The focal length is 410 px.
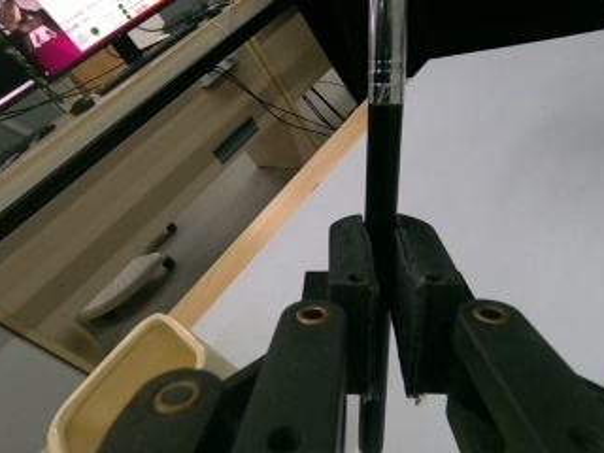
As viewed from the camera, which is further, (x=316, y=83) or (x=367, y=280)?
(x=316, y=83)

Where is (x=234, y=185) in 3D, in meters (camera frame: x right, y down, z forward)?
(-0.355, -0.218, 2.235)

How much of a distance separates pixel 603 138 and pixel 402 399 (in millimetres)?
255

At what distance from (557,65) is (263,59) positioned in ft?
4.292

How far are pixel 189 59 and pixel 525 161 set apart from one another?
105.7 centimetres

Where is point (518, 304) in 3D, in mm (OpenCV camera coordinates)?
(135, 49, 245)

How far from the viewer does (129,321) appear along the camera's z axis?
70.14 inches

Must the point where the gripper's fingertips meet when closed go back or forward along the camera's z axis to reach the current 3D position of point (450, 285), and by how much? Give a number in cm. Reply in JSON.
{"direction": "back", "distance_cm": 3.8}

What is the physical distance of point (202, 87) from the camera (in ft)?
4.731

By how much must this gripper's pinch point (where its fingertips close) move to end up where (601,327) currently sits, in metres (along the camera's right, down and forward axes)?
(0.144, 0.049, 0.098)

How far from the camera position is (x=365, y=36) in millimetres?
1394

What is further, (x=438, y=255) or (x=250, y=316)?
(x=250, y=316)

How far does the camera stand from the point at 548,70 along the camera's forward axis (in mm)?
406

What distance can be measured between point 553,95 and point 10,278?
1374mm

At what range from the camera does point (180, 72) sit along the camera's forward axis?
107.8 cm

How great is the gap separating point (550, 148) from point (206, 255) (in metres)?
1.648

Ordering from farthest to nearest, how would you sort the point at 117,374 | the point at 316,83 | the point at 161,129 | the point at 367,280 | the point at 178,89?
the point at 316,83 → the point at 161,129 → the point at 178,89 → the point at 117,374 → the point at 367,280

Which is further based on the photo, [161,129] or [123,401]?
[161,129]

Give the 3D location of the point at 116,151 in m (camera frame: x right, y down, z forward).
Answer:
(-0.575, -0.232, 1.316)

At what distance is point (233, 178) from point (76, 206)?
1101 mm

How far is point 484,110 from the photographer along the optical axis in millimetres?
418

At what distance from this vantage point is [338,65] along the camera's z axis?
1.452 metres

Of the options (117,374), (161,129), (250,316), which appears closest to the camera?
(117,374)

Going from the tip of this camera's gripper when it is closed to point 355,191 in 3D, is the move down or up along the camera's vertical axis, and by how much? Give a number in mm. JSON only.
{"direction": "up", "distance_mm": 44}

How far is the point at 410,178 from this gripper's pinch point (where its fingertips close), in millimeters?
307

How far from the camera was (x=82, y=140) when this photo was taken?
1.234 m

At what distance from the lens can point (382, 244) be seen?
0.319ft
